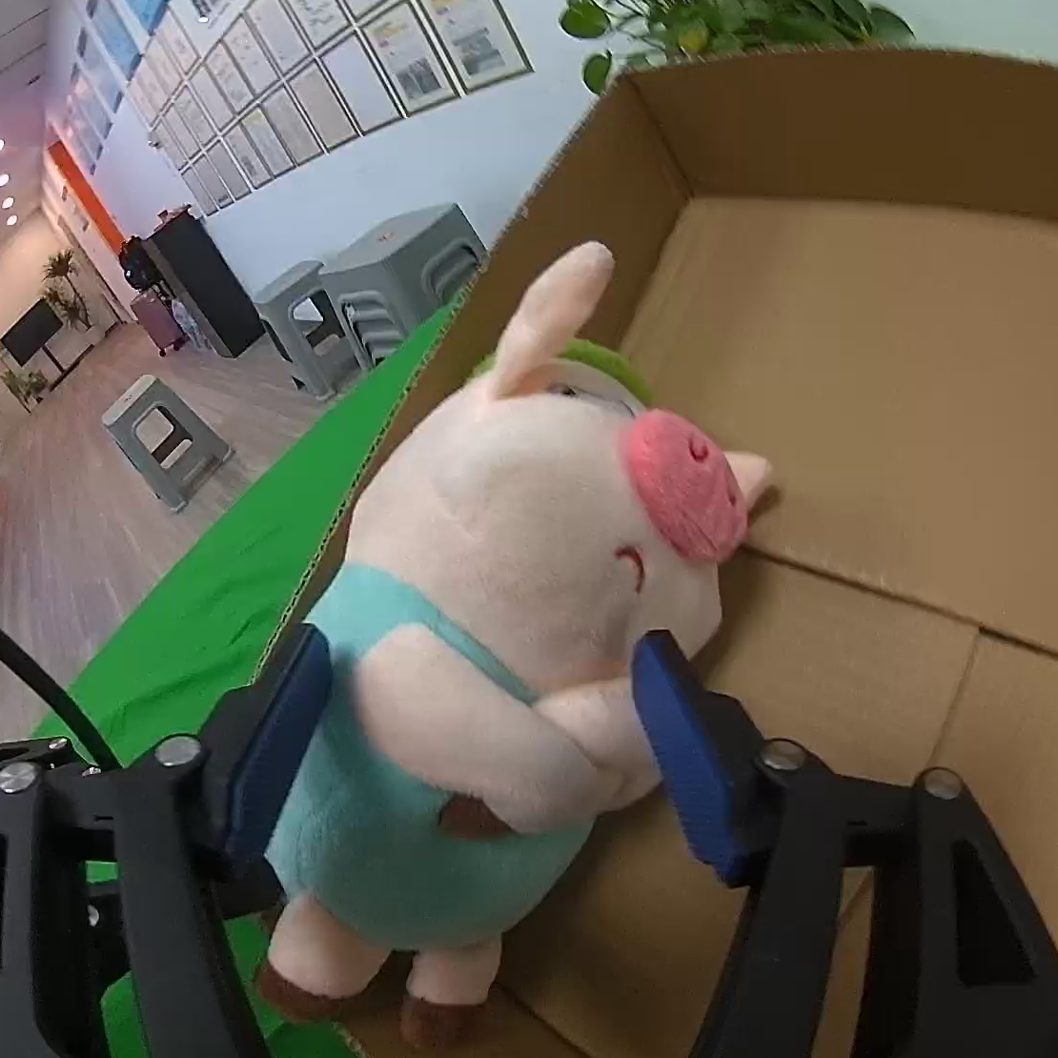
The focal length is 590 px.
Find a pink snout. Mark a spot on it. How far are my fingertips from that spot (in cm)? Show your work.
Where the fingertips would meet: at (486, 643), depth ≈ 12.9 cm
Pink snout: at (683, 494), depth ≈ 12.5 cm
Forward = object depth - fingertip depth = 12.5 - 12.9 = -0.4 cm
Right of the fingertips ≈ 4.4 cm
Down from the fingertips ≈ -3.4 cm
Distance = √(forward² + right² + down²) = √((-0.4)² + 4.4² + (-3.4)²) = 5.6 cm
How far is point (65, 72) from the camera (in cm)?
236.5
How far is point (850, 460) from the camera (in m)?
0.160
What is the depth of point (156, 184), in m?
2.839
